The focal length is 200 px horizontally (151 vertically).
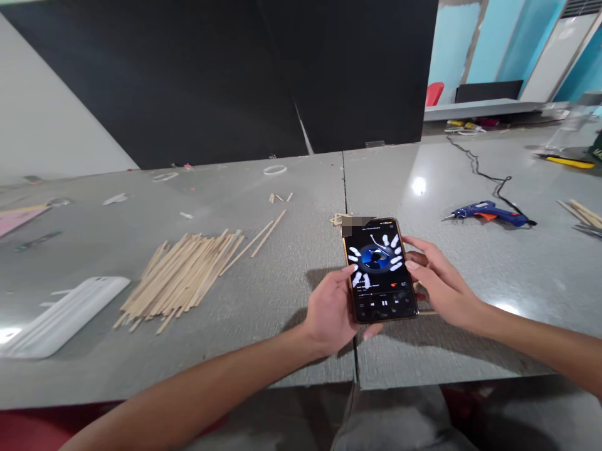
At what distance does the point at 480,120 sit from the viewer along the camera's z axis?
778mm

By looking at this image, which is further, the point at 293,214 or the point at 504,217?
the point at 293,214

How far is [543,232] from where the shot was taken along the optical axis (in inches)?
11.26

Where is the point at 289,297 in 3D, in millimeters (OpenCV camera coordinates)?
(-16, 156, 357)

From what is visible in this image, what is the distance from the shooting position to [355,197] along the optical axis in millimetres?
540

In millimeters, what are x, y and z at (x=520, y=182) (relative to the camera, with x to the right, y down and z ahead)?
(570, -154, 402)

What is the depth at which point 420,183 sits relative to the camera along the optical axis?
514mm

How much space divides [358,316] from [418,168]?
1.995 feet

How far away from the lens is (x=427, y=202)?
443 mm

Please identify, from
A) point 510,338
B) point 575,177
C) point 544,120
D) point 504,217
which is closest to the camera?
point 510,338

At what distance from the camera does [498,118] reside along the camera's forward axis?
756mm

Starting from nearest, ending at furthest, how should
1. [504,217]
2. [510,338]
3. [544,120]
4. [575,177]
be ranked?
[510,338] < [504,217] < [575,177] < [544,120]

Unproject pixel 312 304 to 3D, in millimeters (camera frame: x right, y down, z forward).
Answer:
(14, 113, 225)

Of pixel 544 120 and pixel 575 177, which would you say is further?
pixel 544 120

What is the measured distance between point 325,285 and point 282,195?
0.463 metres

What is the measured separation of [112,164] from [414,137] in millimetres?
1325

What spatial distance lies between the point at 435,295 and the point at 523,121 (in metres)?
1.227

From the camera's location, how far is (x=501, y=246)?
293 mm

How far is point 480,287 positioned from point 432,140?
2.717ft

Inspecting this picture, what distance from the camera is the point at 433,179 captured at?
0.515 metres

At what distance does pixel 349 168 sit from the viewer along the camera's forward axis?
0.691 meters

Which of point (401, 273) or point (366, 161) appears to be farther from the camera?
point (366, 161)

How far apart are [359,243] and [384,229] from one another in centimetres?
4.2
